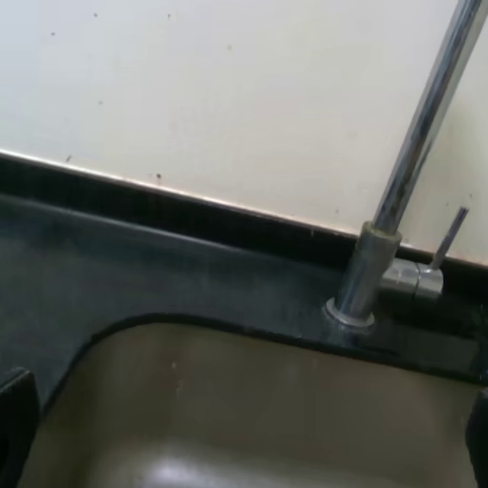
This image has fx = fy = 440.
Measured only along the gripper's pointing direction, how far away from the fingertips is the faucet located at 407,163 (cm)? 30.2cm
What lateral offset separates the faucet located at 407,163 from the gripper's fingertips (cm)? Right by 11.2cm
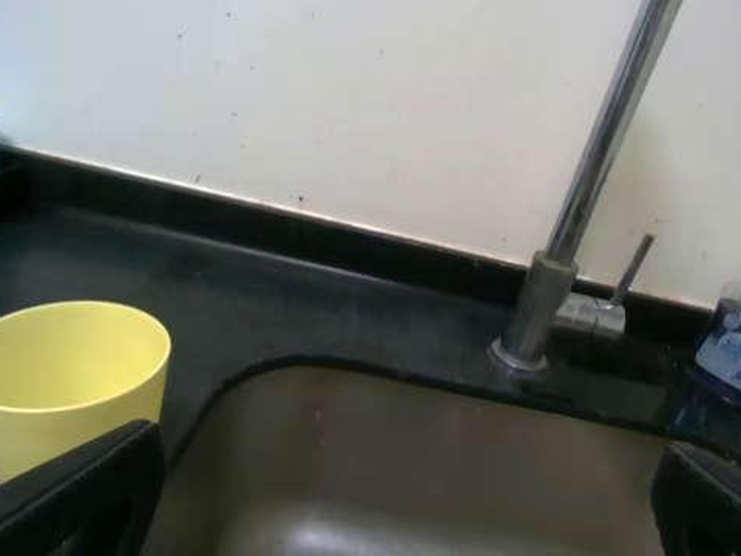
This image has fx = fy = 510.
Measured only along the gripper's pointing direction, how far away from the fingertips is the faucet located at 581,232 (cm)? 29.5cm
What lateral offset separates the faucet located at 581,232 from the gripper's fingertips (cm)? Right by 11.5cm
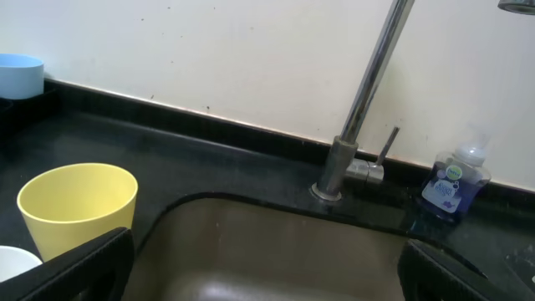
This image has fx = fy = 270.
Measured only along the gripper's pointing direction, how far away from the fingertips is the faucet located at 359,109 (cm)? 29.9cm
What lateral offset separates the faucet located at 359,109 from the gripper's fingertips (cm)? Right by 11.1cm
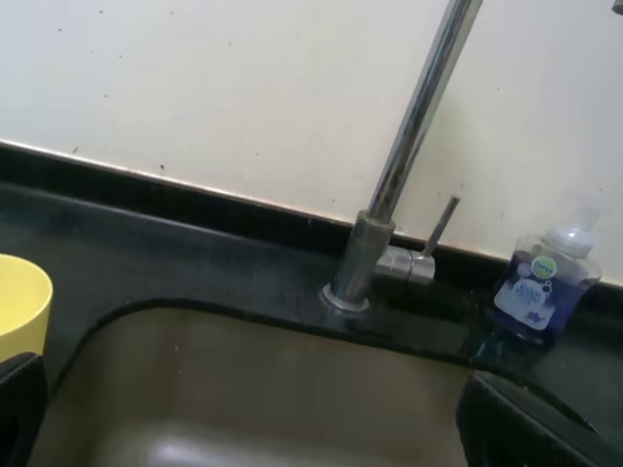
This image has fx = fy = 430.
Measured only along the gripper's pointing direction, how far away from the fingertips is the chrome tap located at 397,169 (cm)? 29.9cm
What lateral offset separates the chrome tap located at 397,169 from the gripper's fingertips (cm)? Right by 11.1cm
